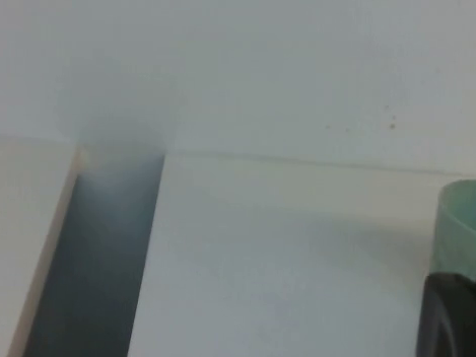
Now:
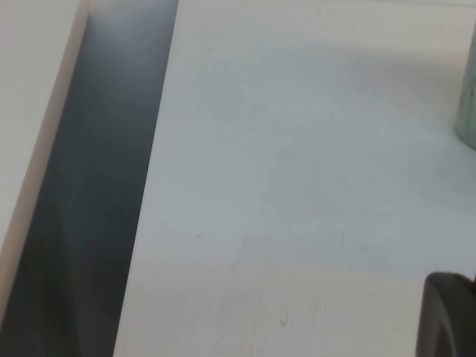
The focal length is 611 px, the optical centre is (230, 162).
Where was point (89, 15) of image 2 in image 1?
[79, 174]
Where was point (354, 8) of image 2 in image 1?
[328, 173]
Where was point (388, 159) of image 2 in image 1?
[363, 337]
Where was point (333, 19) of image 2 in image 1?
[308, 185]
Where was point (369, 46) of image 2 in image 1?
[343, 213]
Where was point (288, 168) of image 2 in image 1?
[267, 347]
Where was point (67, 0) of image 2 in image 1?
[59, 164]
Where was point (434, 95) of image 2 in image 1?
[405, 267]
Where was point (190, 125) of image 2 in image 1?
[172, 298]
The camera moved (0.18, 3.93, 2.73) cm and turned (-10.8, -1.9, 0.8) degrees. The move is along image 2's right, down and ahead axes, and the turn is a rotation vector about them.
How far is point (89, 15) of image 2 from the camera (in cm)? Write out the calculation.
Same point in image 1: (79, 174)
Lens distortion: small
Without the rotation = (79, 174) rotated by (10.8, 1.9, -0.8) degrees = (98, 60)
Disparity in y = 60 - 15 = 45 px
Pixels from centre = 60 - 162 = -102 px
Depth = (focal length * move down - pixels from centre * move ahead) / disparity = (611 * 3.93 - (-102) * 2.73) / 45 = (2401.23 - (-278.46)) / 45 = 2679.69 / 45 = 59.5 cm
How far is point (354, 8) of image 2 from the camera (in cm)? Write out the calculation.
Same point in image 1: (328, 173)
Lens distortion: small
Without the rotation = (328, 173) rotated by (10.8, 1.9, -0.8) degrees = (350, 55)
Disparity in y = 55 - 8 = 47 px
Pixels from centre = 55 - 162 = -107 px
Depth = (focal length * move down - pixels from centre * move ahead) / disparity = (611 * 3.93 - (-107) * 2.73) / 47 = (2401.23 - (-292.11)) / 47 = 2693.34 / 47 = 57.3 cm
